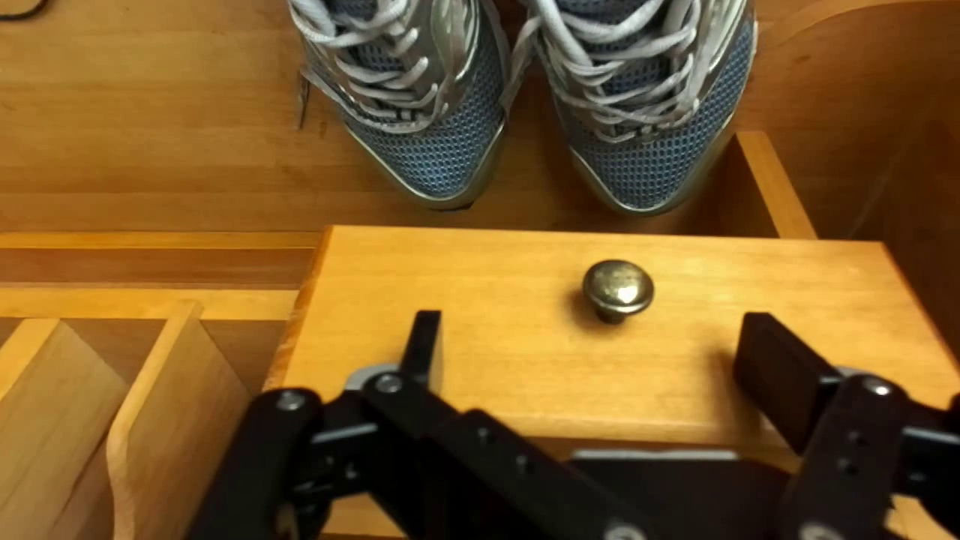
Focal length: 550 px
(1) width of the knob at pixel (618, 289)? Spell it out.
Solution: Nineteen millimetres
(2) Work out how far the knob at pixel (618, 289) is from the camera's viewpoint. Spell it out.
Solution: One hundred sixty millimetres
